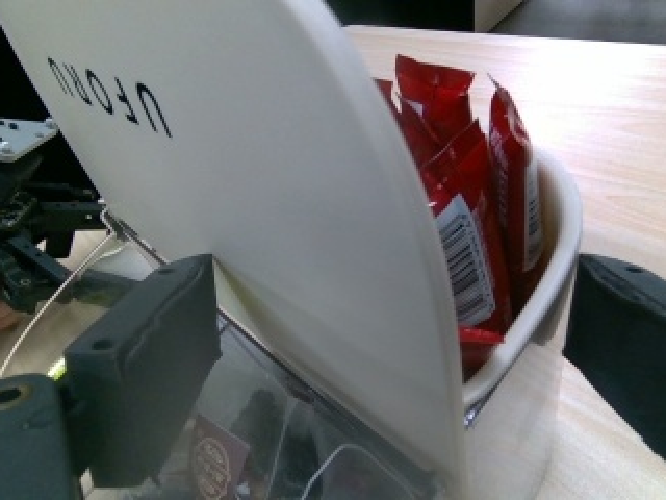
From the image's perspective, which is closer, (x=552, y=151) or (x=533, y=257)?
(x=533, y=257)

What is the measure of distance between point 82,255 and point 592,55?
1.552 ft

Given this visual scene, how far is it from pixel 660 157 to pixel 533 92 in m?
0.12

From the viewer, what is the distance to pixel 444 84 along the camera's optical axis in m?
0.11

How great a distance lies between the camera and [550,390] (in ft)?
0.43

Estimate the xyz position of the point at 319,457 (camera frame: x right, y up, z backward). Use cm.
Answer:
(-0.3, -5.0, -10.9)

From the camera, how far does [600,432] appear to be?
18.4 cm

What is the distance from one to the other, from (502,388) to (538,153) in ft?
0.18

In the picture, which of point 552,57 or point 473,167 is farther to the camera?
point 552,57

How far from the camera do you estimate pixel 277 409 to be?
0.12 metres

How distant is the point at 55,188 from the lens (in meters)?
0.33

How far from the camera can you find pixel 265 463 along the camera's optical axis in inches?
4.36

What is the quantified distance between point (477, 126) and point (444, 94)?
1.6 centimetres

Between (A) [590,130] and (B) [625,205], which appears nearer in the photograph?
(B) [625,205]

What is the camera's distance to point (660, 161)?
0.886 ft

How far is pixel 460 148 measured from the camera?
0.303ft

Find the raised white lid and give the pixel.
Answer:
[227, 157]

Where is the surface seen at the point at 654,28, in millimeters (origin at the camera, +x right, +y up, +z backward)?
(1079, 744, -1457)
